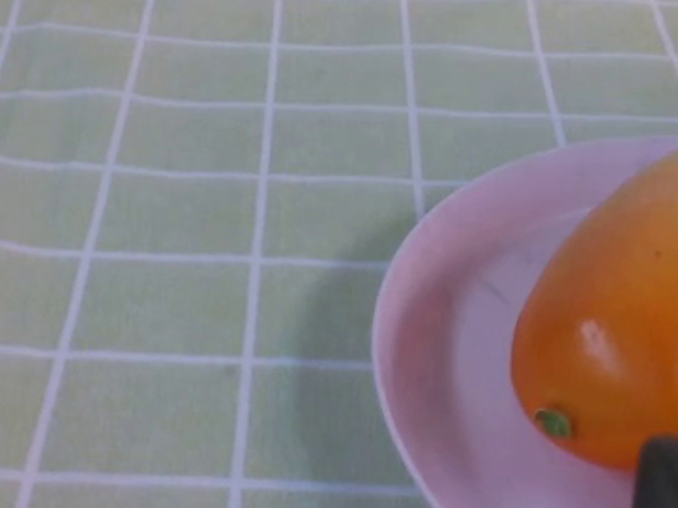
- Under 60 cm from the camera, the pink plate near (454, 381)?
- Yes
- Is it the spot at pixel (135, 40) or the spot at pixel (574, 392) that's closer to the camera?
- The spot at pixel (574, 392)
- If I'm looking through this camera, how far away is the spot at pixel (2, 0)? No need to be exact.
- About 43 cm
